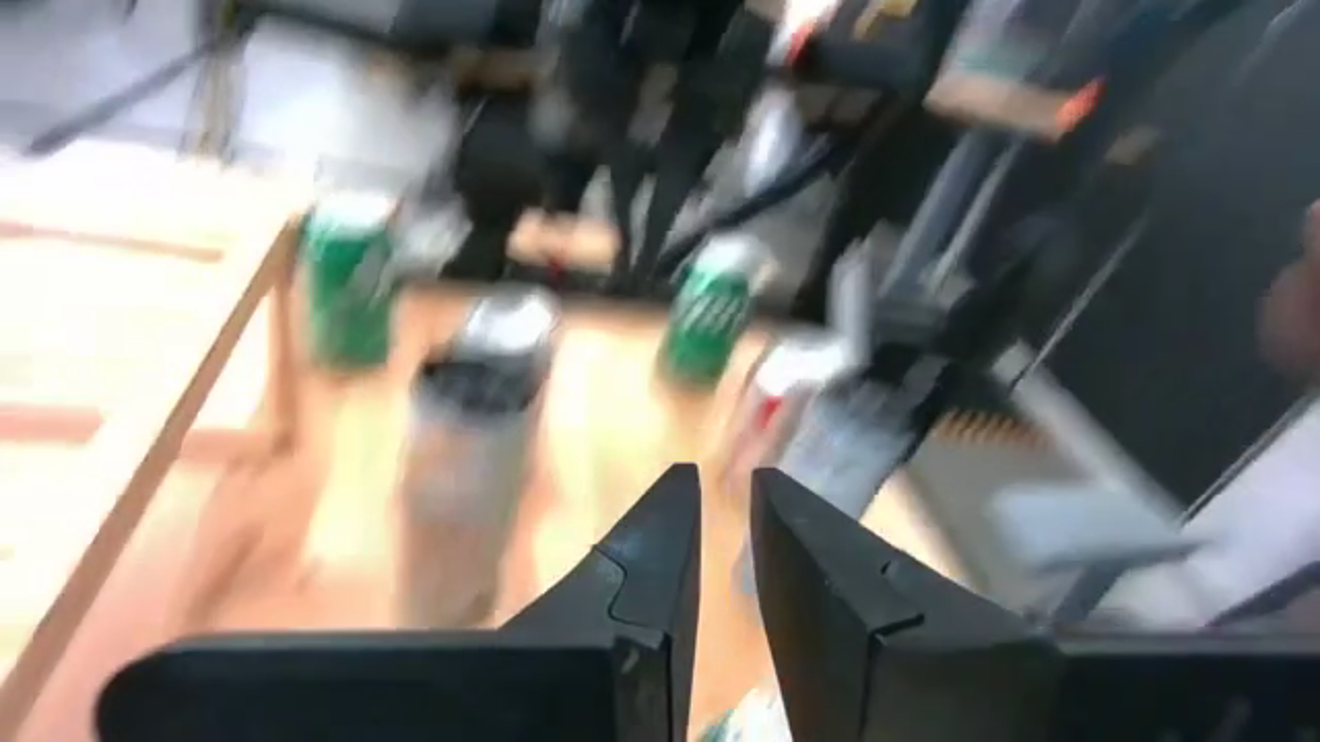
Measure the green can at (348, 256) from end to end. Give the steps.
Real size ≈ 12.9 cm
Edge pixels: (346, 368), (350, 195)
Size in the image = sqrt((350 - 346)^2 + (368 - 195)^2) = 173 px
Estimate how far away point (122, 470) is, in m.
0.20
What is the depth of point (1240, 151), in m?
2.00
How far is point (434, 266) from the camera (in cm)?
64.2
